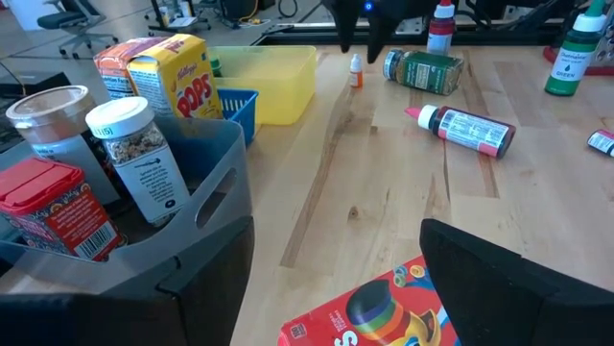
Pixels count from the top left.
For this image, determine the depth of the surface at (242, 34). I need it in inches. 137.9 inches
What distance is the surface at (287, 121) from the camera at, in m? 0.411 meters
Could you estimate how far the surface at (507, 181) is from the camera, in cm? 29.7 centimeters
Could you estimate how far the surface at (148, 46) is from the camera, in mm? 302 millimeters
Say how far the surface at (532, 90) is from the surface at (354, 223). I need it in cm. 35.9 centimeters
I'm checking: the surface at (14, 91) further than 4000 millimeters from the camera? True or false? false
